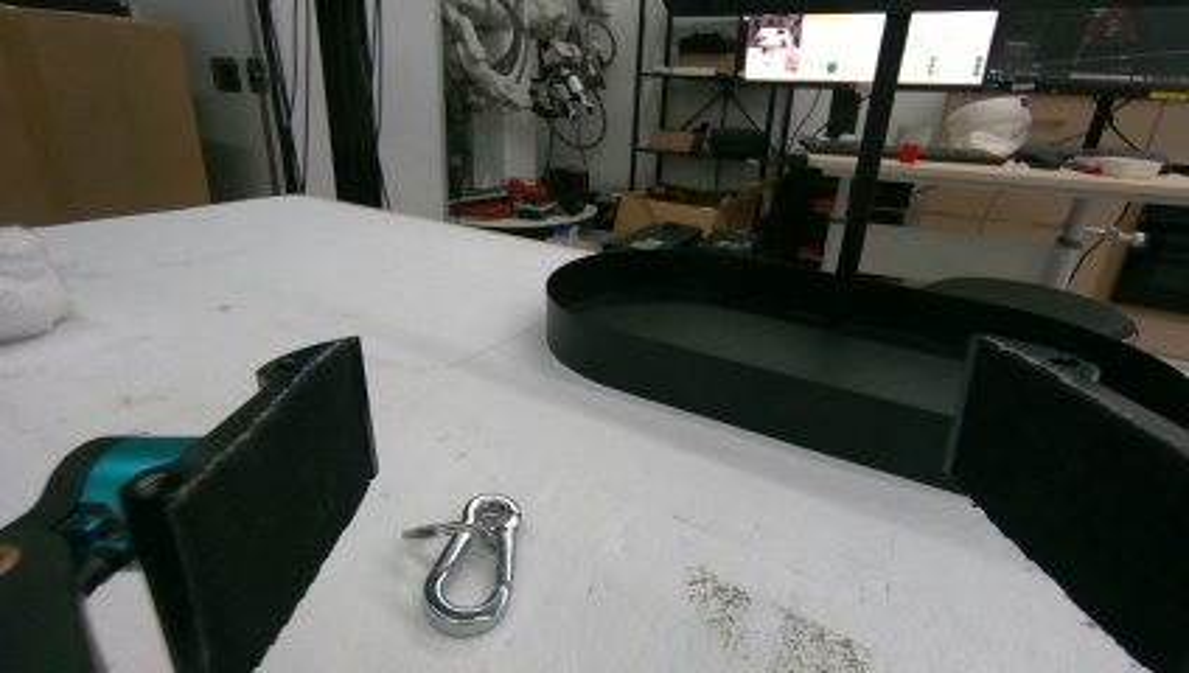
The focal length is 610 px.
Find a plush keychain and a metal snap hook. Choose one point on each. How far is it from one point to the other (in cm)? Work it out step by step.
Plush keychain: pixel (35, 304), depth ≈ 33.5 cm
Metal snap hook: pixel (489, 522), depth ≈ 18.7 cm
Gap across the image ≈ 28.7 cm
Depth gap = 33.5 - 18.7 = 14.8 cm
Distance = √(gap across the image² + depth gap²) = √(28.7² + 14.8²) = 32.3 cm
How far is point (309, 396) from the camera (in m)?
0.072
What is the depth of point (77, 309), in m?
0.349
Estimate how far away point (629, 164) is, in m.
3.476
